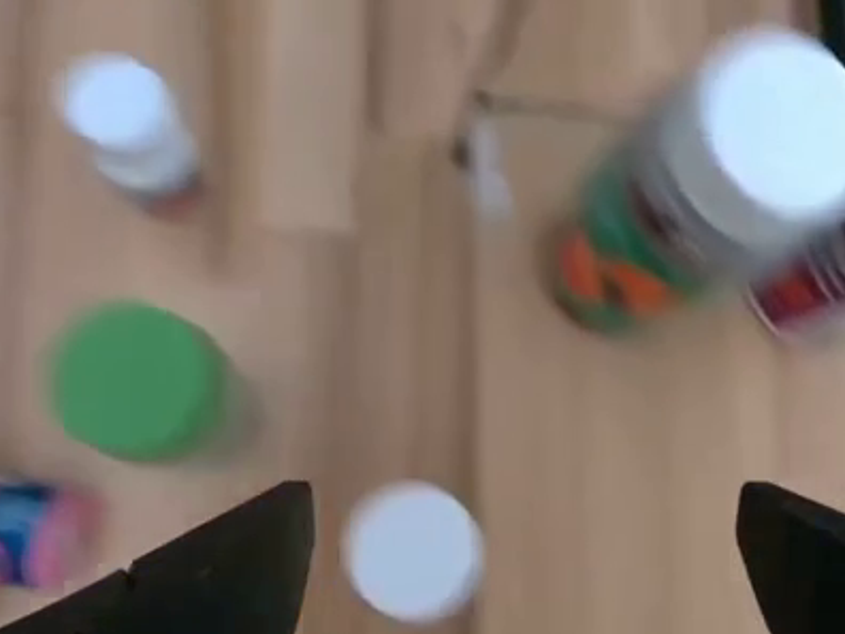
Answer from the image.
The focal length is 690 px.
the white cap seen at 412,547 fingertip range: 5.2 inches
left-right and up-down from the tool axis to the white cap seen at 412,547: left 1.2 inches, down 3.0 inches
